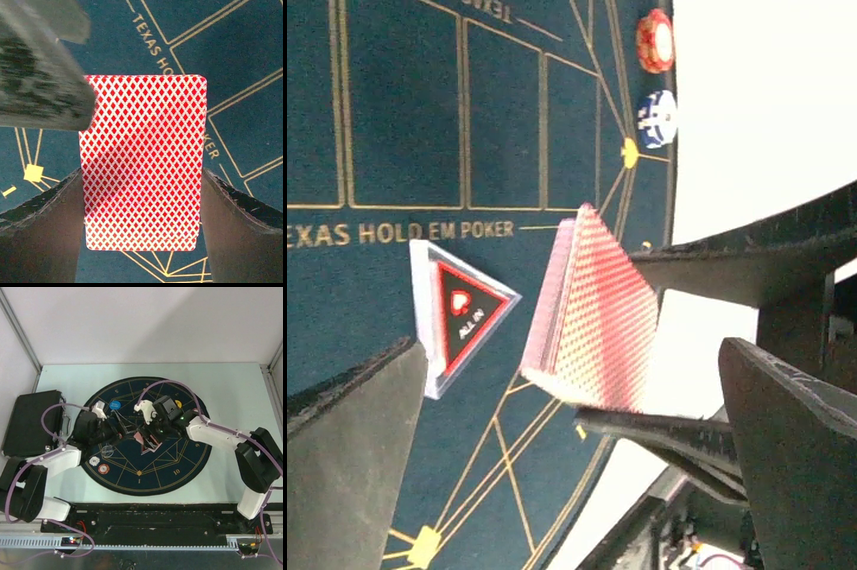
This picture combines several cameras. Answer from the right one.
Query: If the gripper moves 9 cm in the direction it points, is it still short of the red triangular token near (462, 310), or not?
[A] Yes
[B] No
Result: [B]
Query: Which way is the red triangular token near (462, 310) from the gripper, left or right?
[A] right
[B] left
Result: [B]
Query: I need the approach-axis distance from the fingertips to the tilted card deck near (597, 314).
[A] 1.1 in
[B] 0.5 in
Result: [A]
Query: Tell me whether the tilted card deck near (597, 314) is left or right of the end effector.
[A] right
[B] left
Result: [A]
